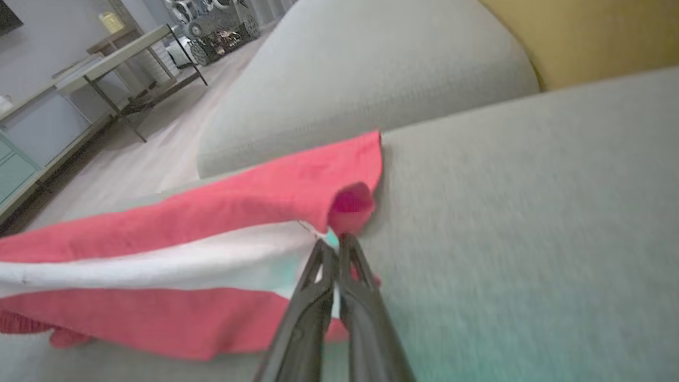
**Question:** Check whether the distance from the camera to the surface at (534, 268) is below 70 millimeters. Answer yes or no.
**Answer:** No

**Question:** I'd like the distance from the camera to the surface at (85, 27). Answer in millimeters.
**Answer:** The depth is 2524 millimeters.

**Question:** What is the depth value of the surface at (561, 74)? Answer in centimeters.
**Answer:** 37.9 centimeters, roughly.

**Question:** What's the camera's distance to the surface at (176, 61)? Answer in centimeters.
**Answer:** Maybe 319.1 centimeters.

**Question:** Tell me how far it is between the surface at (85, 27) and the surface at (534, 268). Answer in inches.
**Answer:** It's about 141.9 inches.

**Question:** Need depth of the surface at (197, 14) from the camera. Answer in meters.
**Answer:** The depth is 3.042 meters.

